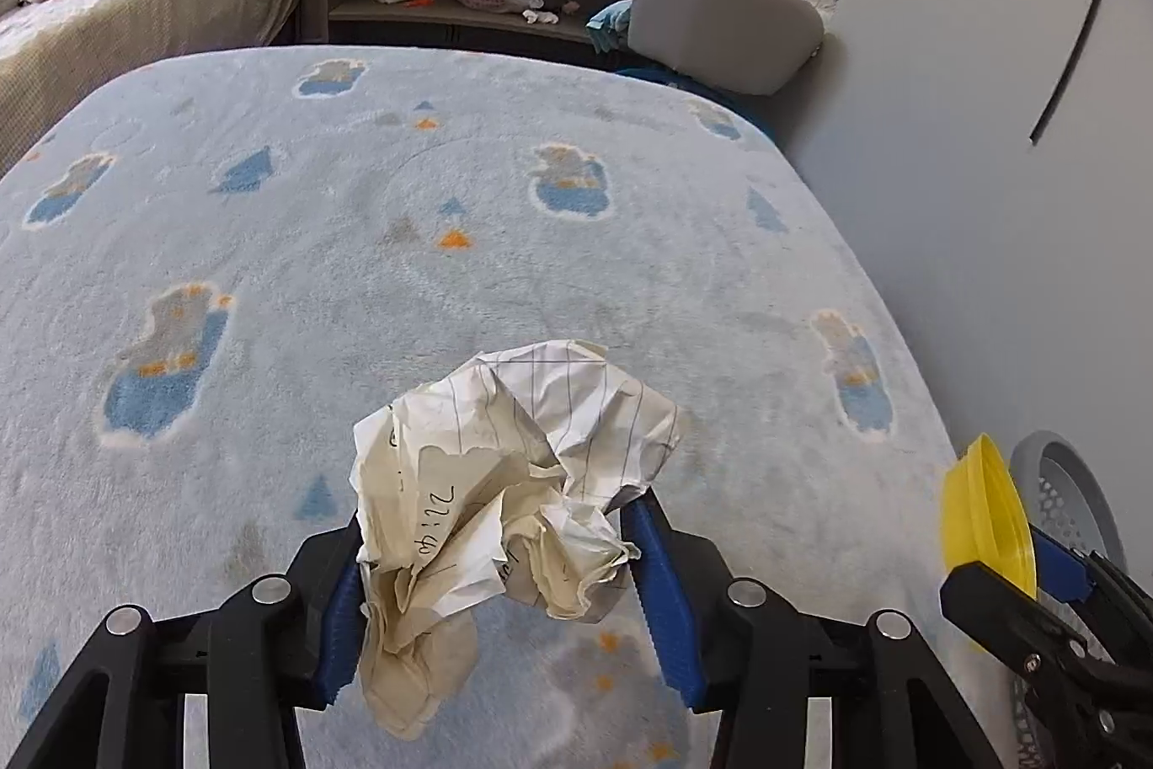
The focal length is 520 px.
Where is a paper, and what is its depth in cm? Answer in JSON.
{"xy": [488, 477], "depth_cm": 10.2}
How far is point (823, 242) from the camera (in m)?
0.321
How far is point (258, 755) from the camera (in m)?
0.044
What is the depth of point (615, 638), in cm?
15.0
